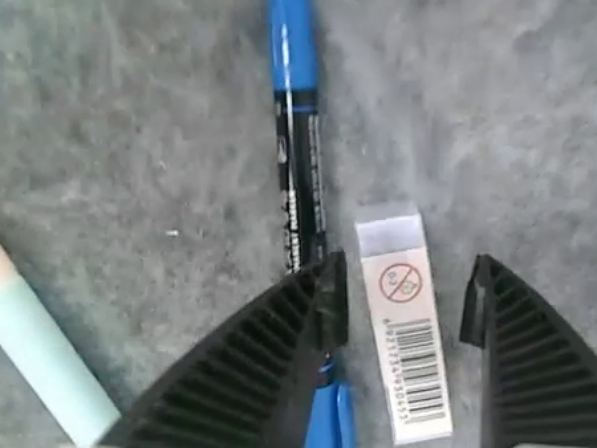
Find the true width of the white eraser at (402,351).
1.7 cm
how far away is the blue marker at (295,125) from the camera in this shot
14.1 cm
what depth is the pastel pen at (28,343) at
14.9 cm
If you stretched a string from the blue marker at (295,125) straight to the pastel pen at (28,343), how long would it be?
8.6 cm
